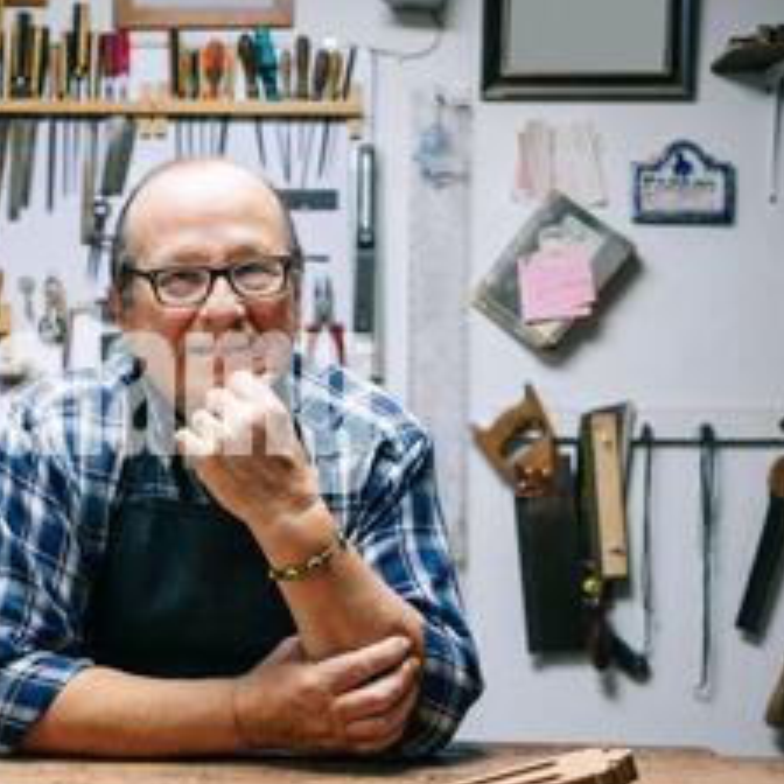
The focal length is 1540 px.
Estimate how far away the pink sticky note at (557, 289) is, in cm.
389.3
